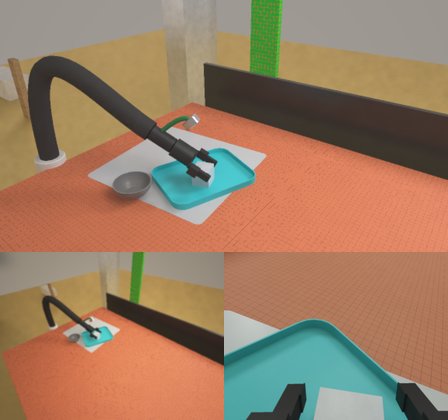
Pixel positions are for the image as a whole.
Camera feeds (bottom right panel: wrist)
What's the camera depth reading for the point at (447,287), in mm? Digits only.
382
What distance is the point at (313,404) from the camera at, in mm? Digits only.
157
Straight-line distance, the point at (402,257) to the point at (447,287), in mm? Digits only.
181
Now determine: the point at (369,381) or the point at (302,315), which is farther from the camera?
point at (302,315)
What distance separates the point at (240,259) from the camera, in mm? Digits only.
361
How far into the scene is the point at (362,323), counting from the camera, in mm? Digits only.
255
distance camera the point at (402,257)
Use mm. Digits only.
489
